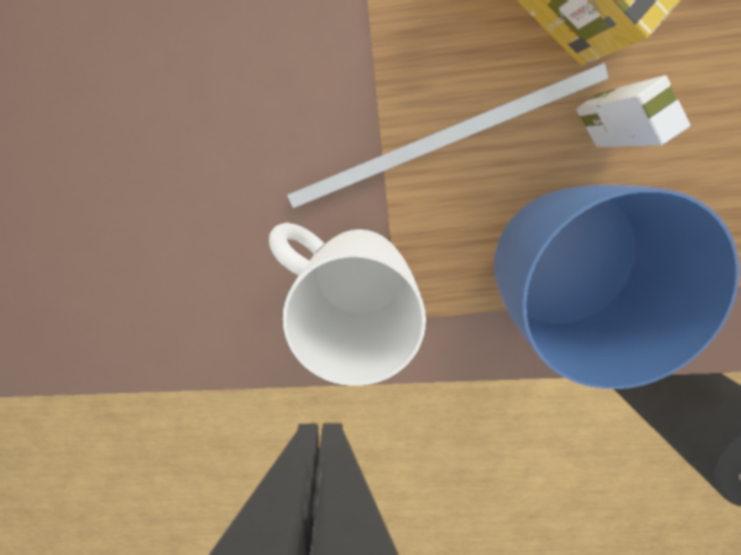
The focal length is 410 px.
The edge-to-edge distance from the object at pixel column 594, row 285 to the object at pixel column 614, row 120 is 2.3 centimetres.
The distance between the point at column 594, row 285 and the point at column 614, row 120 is 12.5 centimetres.
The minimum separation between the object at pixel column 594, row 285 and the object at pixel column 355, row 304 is 5.8 centimetres.
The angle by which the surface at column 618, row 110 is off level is 90 degrees.
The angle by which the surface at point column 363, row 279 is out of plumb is 90 degrees.
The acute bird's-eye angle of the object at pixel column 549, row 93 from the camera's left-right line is 22 degrees.
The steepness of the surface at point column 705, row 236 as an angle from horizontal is 89 degrees.
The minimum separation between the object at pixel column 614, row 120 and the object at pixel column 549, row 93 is 0.7 centimetres.
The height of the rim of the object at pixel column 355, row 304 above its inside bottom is 9.3 centimetres.
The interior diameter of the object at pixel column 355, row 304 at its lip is 7.4 centimetres.
